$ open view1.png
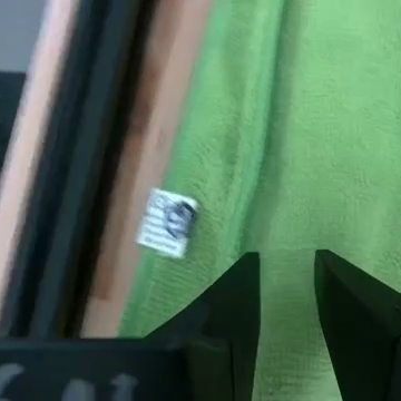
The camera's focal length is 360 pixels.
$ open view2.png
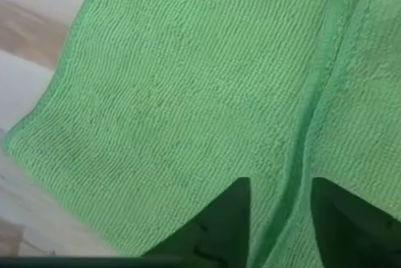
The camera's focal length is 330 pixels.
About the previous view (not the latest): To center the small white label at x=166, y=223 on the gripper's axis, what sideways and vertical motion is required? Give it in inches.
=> Move the gripper 1.6 in left and 0.2 in up.
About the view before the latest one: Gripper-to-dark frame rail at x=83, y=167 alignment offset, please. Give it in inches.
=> Move 2.7 in left and 1.0 in up to align with the dark frame rail at x=83, y=167.
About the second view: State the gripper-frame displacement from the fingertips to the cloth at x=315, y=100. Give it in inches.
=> Estimate: 0.7 in right, 0.8 in up and 1.5 in forward.
